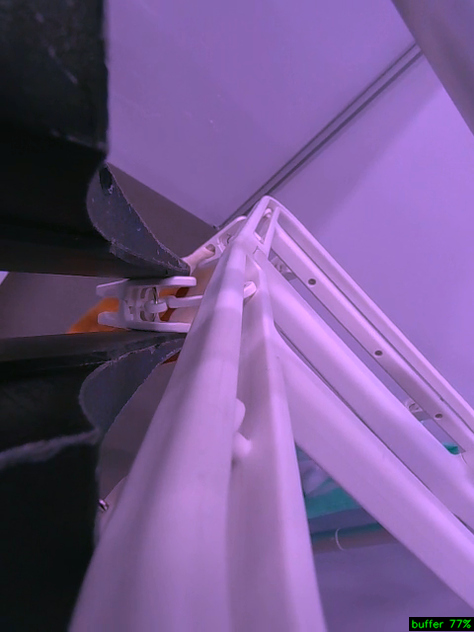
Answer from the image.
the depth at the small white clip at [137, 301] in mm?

138 mm from the camera.

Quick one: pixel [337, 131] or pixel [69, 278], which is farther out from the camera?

Farther: pixel [337, 131]

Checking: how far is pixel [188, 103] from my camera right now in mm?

It's 836 mm away.

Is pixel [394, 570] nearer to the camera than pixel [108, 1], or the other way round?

Pixel [394, 570] is the nearer one.

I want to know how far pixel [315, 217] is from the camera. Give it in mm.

I'd say 816 mm.

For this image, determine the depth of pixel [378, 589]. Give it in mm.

The depth is 440 mm.

